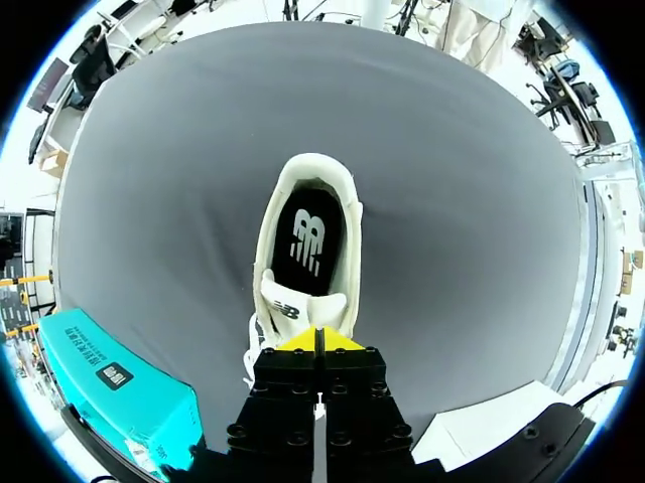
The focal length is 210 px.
the tongue at (294, 307) camera distance (meters) = 0.122
estimated depth of pixel (249, 182) (meters) = 0.234
pixel (232, 136) depth (from camera) (meters) = 0.233
range to pixel (394, 287) (meters) = 0.236
pixel (367, 210) camera distance (meters) = 0.235
depth order pixel (164, 112) vs pixel (262, 249) - farther = pixel (164, 112)
